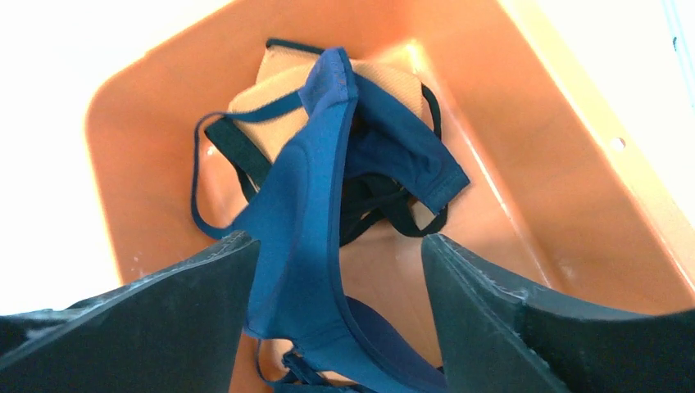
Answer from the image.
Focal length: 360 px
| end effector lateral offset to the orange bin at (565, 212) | Right 13 centimeters |
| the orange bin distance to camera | 21 centimeters |
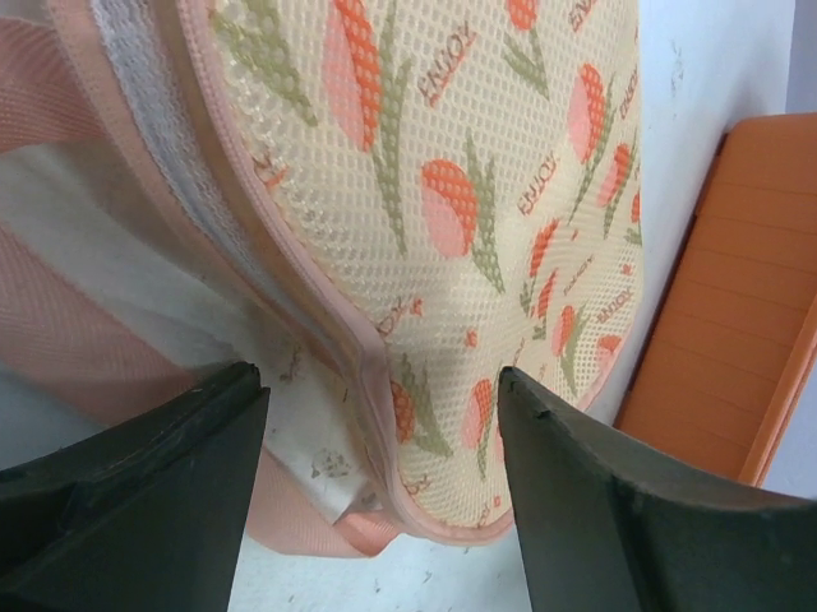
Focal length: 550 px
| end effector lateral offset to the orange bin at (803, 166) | Right 28 centimeters |
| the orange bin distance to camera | 38 centimeters |
